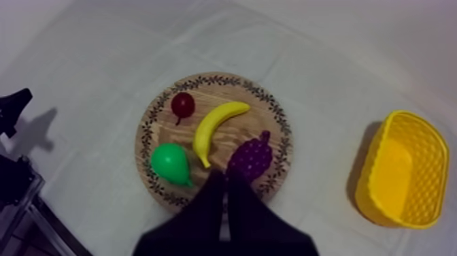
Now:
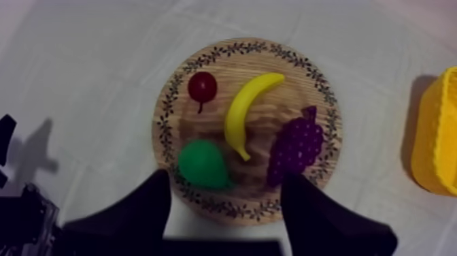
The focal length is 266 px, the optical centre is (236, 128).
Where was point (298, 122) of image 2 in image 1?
[252, 141]
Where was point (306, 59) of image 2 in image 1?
[271, 96]
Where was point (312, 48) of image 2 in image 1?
[279, 88]
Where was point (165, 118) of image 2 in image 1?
[149, 124]
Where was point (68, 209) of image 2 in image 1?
[52, 183]
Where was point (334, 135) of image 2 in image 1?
[284, 159]
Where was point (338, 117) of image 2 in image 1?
[290, 145]
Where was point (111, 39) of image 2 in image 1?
[119, 55]
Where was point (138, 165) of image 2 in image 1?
[119, 158]
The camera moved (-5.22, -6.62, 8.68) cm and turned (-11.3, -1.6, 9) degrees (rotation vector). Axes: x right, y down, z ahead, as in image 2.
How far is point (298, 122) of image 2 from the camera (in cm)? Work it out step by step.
Same point in image 1: (252, 141)
Lens distortion: small
Corrected for the turn = (252, 141) rotated by (11.3, 1.6, -9) degrees = (257, 85)
Disparity in x = 257 - 298 = -41 px
Pixels from centre = 257 - 236 = 21 px
Depth = (focal length * move right - pixels from centre * move ahead) / disparity = (266 * (-5.22) - 21 * 8.68) / (-41) = (-1388.52 - 182.28) / (-41) = -1570.8 / (-41) = 38.3 cm
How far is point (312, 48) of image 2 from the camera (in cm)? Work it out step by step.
Same point in image 1: (279, 88)
Lens distortion: too large to triangulate
Estimated depth: about 44.7 cm
